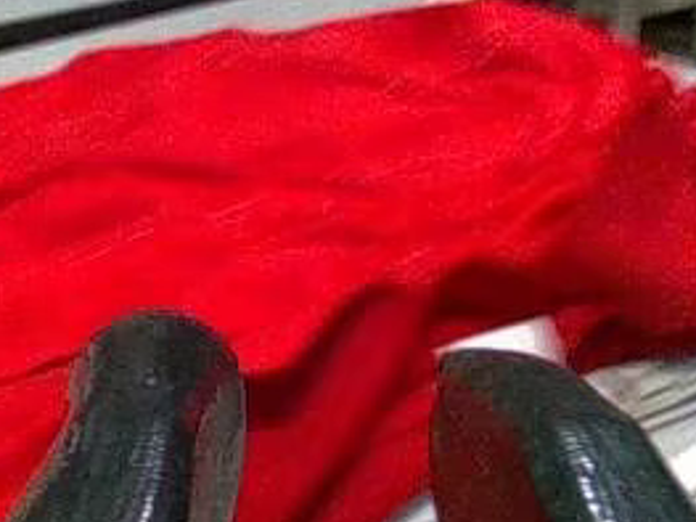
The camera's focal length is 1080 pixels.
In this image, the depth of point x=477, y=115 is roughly 52.8 cm.
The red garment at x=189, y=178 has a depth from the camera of 47.6 cm.
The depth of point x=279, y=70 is 59.2 cm.
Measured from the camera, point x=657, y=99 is 32.1 cm away.
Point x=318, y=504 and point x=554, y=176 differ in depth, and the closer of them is point x=318, y=504.
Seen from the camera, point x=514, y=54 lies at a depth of 56.8 cm.
